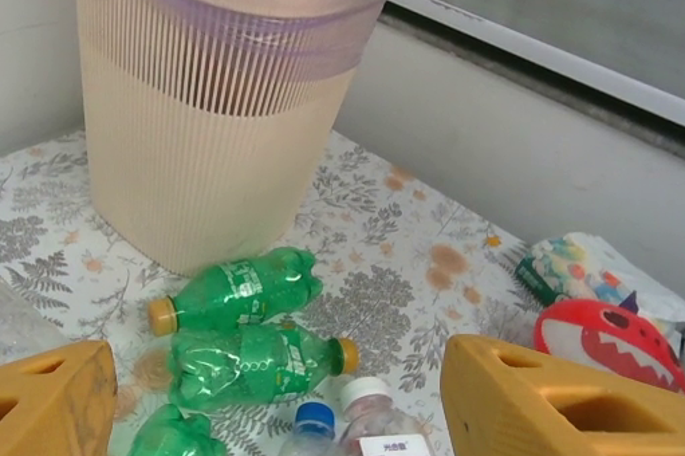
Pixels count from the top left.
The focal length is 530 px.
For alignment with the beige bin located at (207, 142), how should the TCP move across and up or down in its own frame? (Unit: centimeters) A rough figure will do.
left: 5 cm and down: 9 cm
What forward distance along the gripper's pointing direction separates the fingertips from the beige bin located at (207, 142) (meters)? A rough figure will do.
approximately 0.32 m
